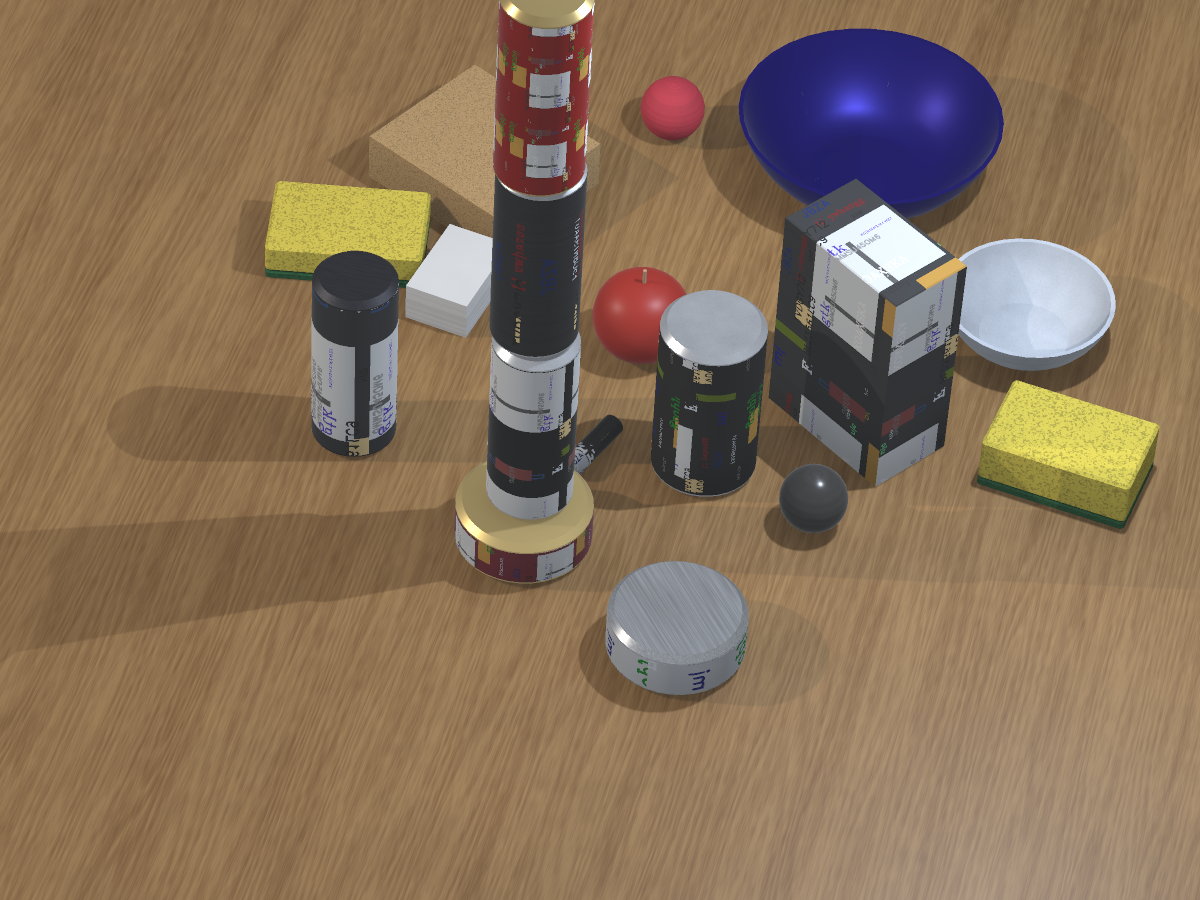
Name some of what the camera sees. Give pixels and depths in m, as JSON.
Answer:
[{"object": "box", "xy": [866, 331], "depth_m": 3.092}, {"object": "ball", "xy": [672, 108], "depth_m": 3.356}]

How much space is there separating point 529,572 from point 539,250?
24.7 centimetres

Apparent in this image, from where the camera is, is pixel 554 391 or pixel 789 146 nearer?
pixel 554 391

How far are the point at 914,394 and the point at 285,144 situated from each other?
498mm

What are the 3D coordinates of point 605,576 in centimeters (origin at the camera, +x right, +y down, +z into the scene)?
(0.3, 7.7, 310.1)

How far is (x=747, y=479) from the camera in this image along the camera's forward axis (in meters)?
3.16

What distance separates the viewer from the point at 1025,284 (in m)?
3.28

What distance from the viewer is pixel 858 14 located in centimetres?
348.7

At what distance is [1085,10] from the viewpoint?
11.485ft

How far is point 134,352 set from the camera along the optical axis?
322.2 cm

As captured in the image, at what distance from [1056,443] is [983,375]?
0.11 m

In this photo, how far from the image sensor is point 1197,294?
3302 millimetres

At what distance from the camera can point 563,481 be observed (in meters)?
3.07

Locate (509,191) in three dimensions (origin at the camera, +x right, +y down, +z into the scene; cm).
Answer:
(-5.2, -14.8, 290.1)

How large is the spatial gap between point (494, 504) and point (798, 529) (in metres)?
0.19

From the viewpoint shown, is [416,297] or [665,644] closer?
[665,644]

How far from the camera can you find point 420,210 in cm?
328.7

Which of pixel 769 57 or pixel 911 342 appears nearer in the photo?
pixel 911 342
